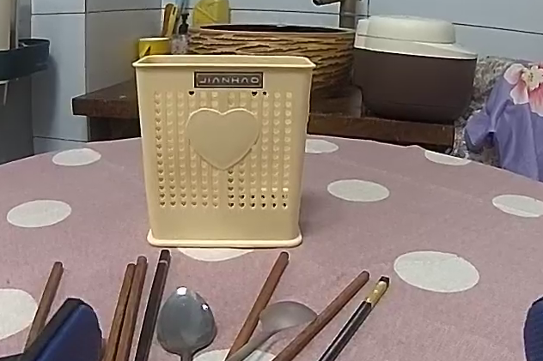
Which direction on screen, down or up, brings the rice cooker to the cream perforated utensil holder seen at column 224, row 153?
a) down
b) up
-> a) down
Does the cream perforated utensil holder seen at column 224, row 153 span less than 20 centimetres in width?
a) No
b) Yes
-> b) Yes
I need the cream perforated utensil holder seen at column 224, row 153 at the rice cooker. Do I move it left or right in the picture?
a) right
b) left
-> a) right
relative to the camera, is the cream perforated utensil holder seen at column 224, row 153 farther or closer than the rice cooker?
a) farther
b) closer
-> b) closer
